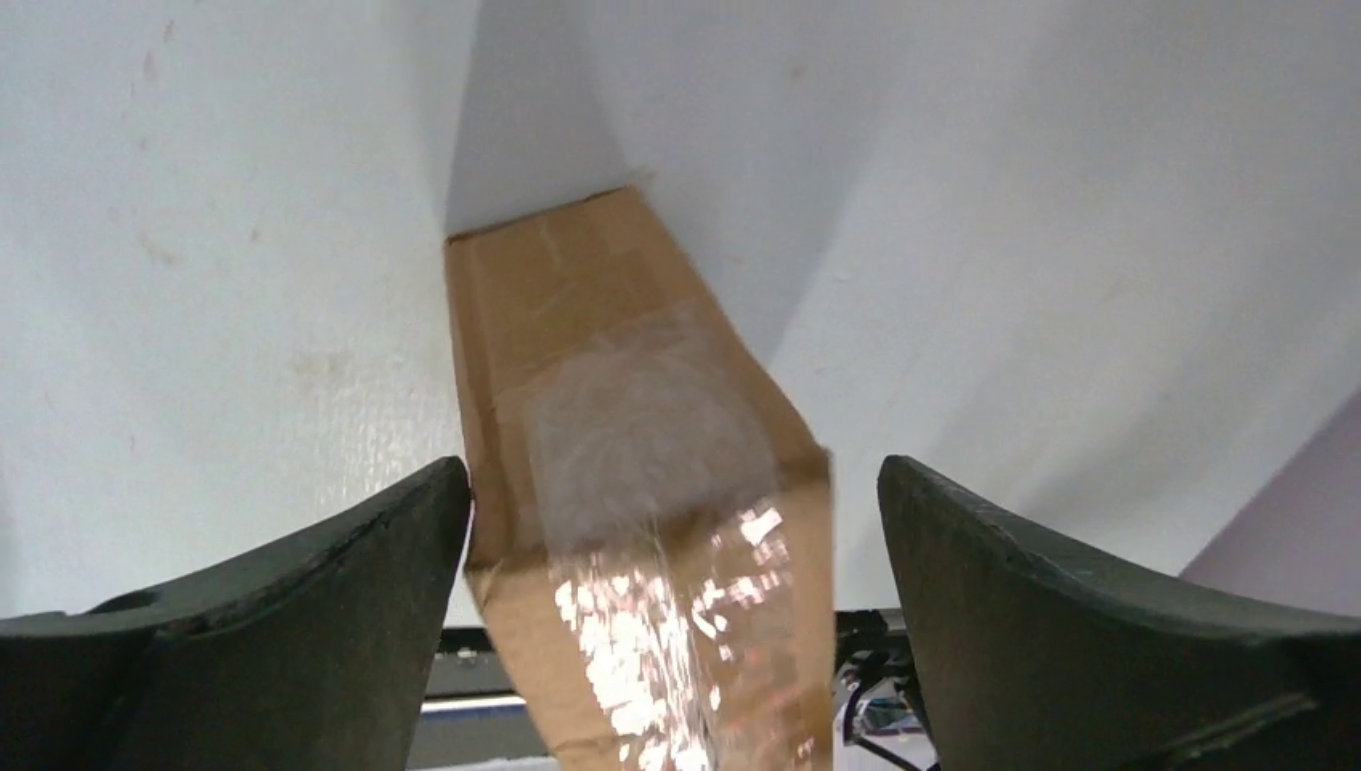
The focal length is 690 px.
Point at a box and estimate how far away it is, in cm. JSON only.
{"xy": [649, 546], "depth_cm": 13.9}
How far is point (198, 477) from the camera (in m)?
0.29
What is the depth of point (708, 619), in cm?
15.1
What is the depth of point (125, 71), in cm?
20.3
